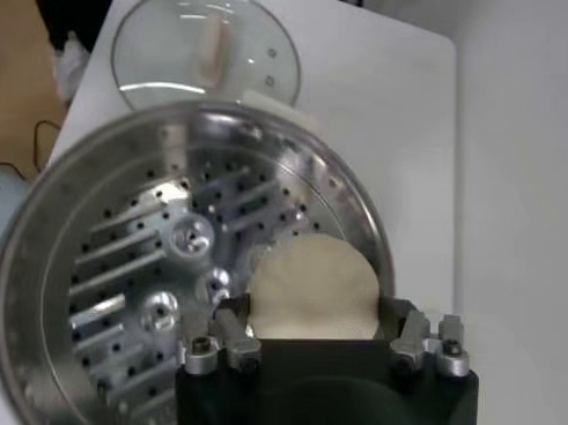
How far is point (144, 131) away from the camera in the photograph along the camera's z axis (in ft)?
1.092

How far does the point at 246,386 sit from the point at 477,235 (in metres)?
0.531

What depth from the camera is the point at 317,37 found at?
66.4cm

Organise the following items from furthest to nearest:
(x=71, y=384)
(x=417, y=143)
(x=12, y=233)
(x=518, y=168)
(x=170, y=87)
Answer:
(x=417, y=143) > (x=170, y=87) > (x=518, y=168) > (x=71, y=384) > (x=12, y=233)

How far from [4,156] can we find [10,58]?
370mm

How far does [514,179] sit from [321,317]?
434 mm

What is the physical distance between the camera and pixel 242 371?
150 mm

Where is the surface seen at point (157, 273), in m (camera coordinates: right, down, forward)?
(-0.114, 0.055, 0.350)

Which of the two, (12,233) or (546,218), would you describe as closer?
(12,233)

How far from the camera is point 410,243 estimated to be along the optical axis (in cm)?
58.1

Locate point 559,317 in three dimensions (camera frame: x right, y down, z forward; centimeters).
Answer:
(30.1, 11.4, 40.4)

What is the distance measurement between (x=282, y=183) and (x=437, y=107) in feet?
1.384

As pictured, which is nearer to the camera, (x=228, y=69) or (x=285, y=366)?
(x=285, y=366)

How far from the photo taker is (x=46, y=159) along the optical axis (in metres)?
1.277

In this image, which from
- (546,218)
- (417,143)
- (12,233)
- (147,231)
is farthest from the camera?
(417,143)

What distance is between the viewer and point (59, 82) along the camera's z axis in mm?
1349

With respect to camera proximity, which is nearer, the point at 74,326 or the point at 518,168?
the point at 74,326

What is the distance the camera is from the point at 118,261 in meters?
0.346

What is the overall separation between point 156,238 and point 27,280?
0.341 ft

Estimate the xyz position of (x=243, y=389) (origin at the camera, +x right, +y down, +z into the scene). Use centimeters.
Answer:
(-1.5, 6.5, 13.9)

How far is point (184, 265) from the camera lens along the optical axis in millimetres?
357

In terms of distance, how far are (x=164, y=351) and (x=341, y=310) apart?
0.606 feet

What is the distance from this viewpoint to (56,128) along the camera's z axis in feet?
4.317
